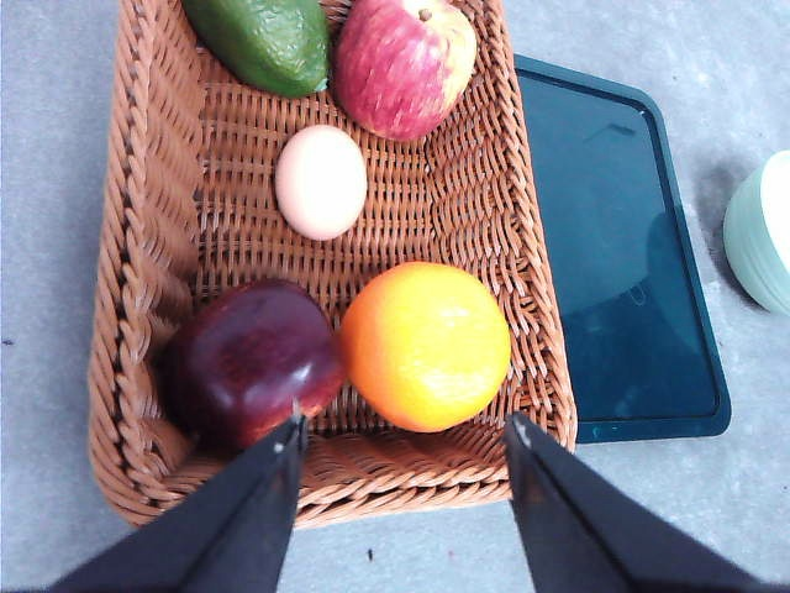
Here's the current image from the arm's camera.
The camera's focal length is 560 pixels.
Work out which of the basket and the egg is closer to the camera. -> the basket
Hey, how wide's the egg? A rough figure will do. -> 0.04 m
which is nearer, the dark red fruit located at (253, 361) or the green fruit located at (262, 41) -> the dark red fruit
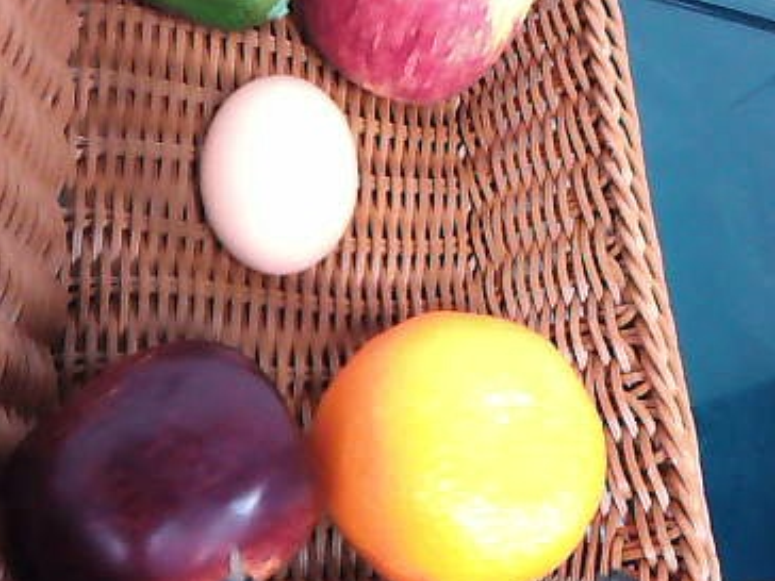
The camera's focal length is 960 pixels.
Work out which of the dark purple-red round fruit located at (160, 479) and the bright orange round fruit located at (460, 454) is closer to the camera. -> the dark purple-red round fruit
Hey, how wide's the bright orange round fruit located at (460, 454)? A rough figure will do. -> 0.07 m
